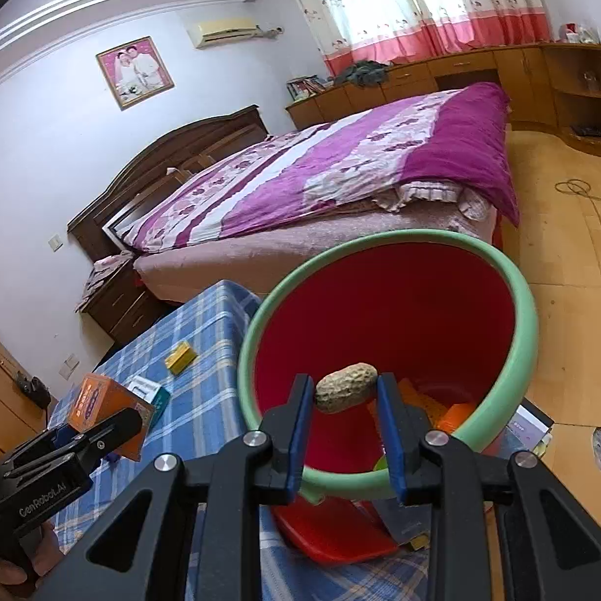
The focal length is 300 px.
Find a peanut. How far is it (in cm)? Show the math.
Pixel: (345, 393)
Edges: (339, 370), (353, 406)
Size in pixels = √((353 − 339)² + (406 − 370)²) = 39 px
Physical size ≈ 1.6 cm
Distance from the camera = focal length × physical size ÷ size in pixels = 300 × 1.6 ÷ 39 = 12.3 cm
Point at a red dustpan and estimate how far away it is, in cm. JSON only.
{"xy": [337, 534], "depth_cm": 23.5}
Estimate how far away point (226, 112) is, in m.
2.289
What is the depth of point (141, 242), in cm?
154.1
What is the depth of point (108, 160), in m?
1.507
